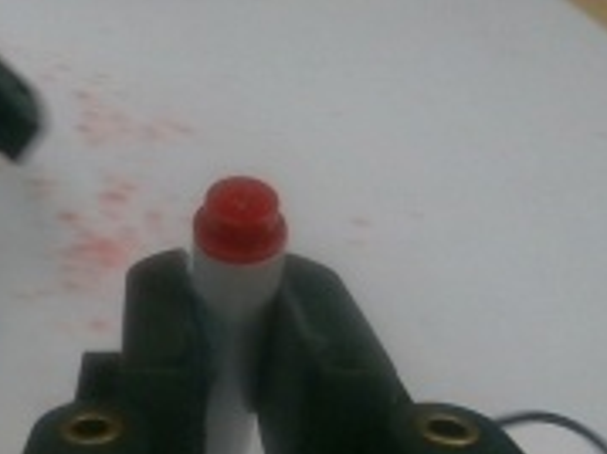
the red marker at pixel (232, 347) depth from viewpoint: 9 cm
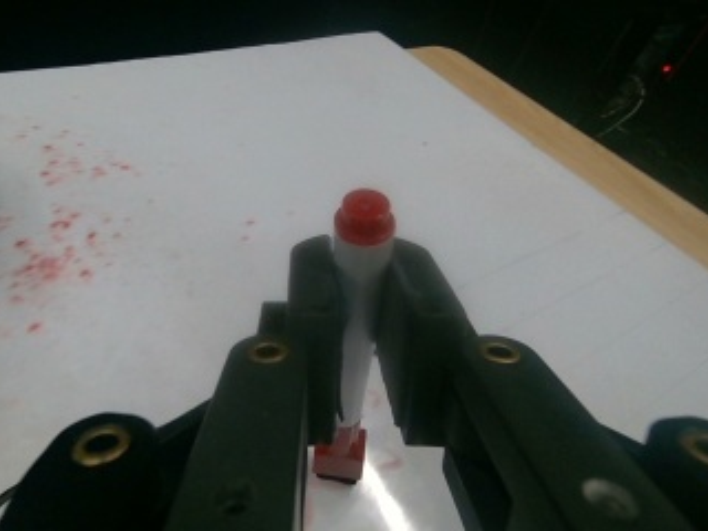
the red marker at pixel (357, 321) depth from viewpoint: 10 cm
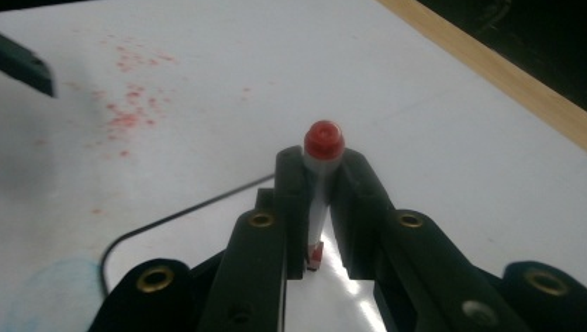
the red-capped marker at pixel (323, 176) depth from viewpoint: 9 cm
